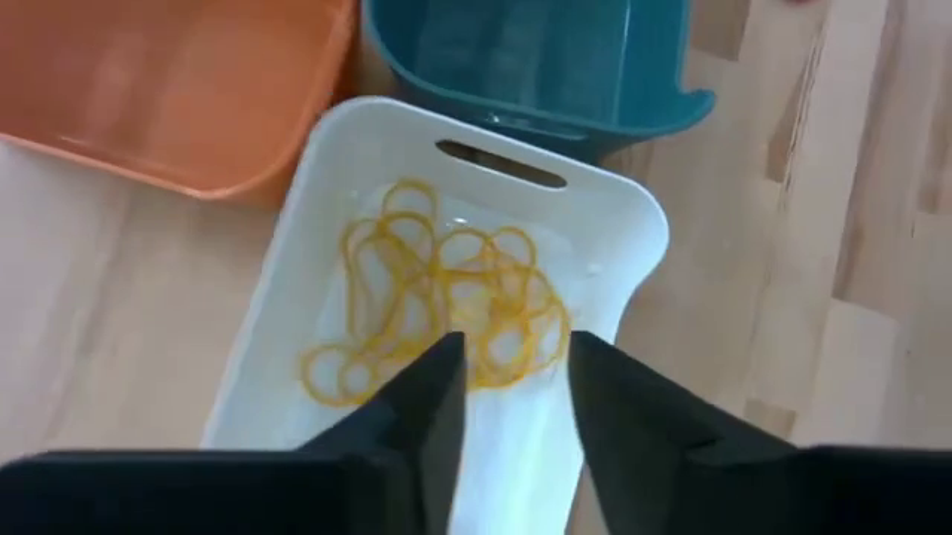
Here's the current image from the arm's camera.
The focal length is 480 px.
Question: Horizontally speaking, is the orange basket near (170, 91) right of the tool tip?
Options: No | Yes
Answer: No

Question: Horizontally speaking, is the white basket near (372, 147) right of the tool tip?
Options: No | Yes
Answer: No

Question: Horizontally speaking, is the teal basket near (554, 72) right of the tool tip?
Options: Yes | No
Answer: Yes

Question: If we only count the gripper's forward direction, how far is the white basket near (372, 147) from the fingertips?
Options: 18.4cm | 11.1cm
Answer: 11.1cm

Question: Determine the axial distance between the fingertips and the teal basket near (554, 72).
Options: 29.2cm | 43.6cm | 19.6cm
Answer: 19.6cm

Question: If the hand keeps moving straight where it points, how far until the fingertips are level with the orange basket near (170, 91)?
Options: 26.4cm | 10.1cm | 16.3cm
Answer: 16.3cm

